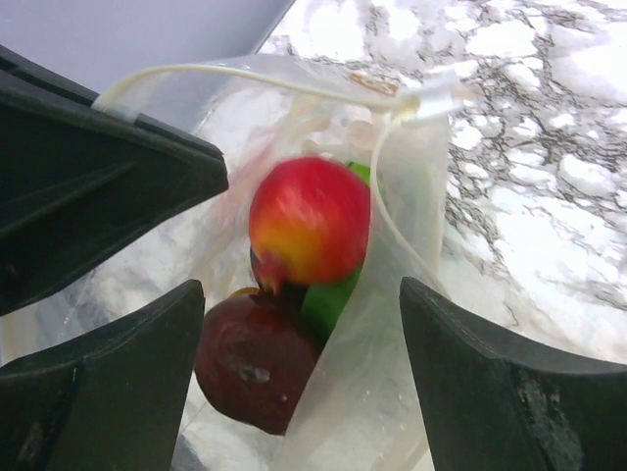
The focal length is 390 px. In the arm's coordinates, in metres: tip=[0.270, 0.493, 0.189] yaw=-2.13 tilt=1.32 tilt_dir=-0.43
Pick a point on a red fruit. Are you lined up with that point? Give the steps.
Red fruit: pixel (258, 353)
Going straight down, the gripper lands at: (404, 346)
Offset right in the image ≈ -0.053 m
Offset up in the image ≈ -0.015 m
Image right, in the arm's axes = (cos(yaw), sin(yaw)) = (cos(-2.13), sin(-2.13)) = (-0.531, -0.848)
Image up, in the arm's axes = (-sin(yaw), cos(yaw)) = (0.848, -0.531)
Move = offset right × image right + offset up × image up = -0.053 × (-0.531, -0.848) + (-0.015) × (0.848, -0.531) = (0.015, 0.053) m
Target = tip + move = (0.270, 0.493) + (0.015, 0.053) = (0.285, 0.546) m
Distance to move = √(0.015² + 0.053²) = 0.055 m
Lined up (within 0.02 m)? 0.055 ≥ 0.02, so no
